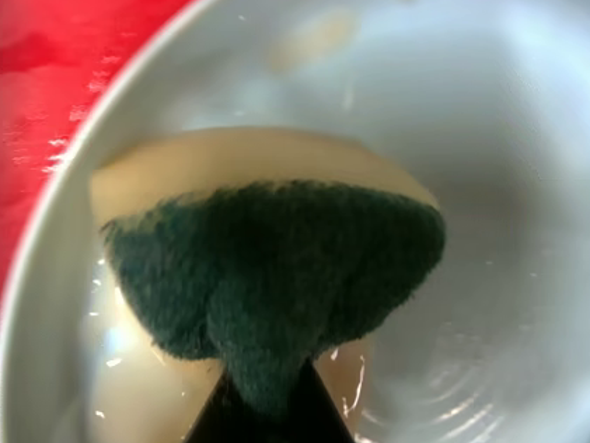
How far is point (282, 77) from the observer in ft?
0.278

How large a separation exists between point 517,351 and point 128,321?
0.092m

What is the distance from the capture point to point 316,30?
0.083 m

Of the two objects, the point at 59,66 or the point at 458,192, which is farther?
the point at 458,192

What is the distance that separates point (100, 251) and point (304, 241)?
40 millimetres

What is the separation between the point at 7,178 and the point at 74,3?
0.033 metres

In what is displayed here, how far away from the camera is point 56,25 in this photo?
7.6 cm

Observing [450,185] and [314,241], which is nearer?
[314,241]

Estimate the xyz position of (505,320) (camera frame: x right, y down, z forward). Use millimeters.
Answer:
(51, 24, 112)

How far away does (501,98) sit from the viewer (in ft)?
0.316

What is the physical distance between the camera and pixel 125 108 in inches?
3.06

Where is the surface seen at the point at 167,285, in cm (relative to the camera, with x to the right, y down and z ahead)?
(-2.1, 1.0, 7.3)

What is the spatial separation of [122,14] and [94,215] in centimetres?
3.6

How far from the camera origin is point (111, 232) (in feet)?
0.255

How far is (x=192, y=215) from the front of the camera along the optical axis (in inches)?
2.90

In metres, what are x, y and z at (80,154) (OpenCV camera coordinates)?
(-0.037, -0.012, 0.077)

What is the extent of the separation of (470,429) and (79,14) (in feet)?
0.416

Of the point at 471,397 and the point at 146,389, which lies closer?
the point at 146,389

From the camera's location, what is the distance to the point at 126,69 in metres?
0.076

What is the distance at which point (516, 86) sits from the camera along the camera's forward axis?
9.6cm

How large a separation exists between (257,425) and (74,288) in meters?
0.043
